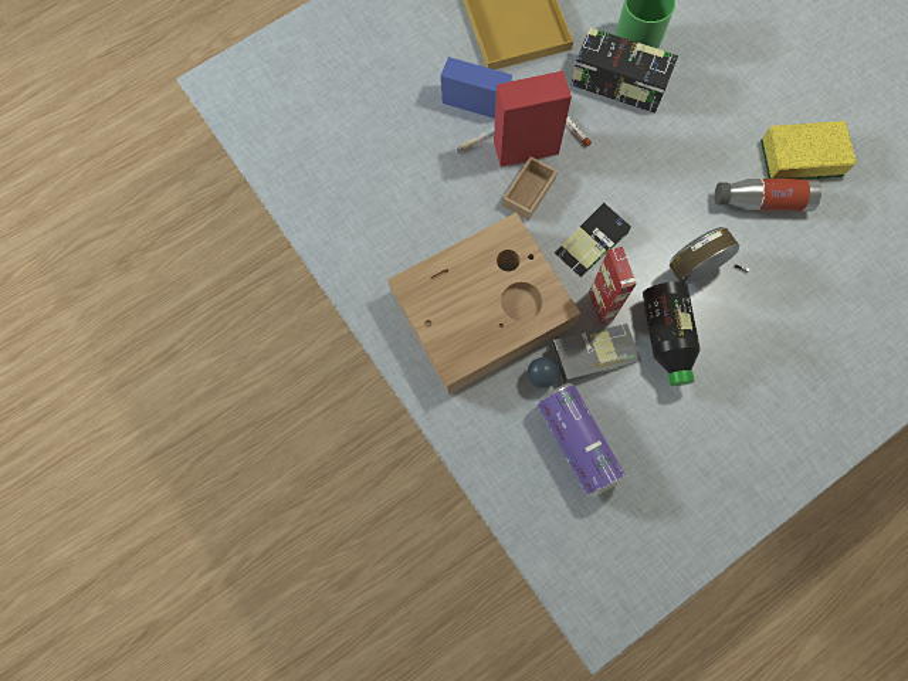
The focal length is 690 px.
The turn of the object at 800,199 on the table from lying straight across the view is 2°.
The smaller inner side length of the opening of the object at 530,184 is 37 millimeters.
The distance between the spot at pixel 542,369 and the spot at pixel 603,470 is 143 millimeters.
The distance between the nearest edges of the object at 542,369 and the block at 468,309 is 18 millimeters.
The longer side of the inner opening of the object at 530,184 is 69 millimeters.
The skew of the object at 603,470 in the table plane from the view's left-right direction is 63°.
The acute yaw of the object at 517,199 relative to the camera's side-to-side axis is 58°.
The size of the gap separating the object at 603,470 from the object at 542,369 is 9 millimeters.
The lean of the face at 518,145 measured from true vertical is 0°.
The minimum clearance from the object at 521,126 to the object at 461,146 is 11 millimeters.
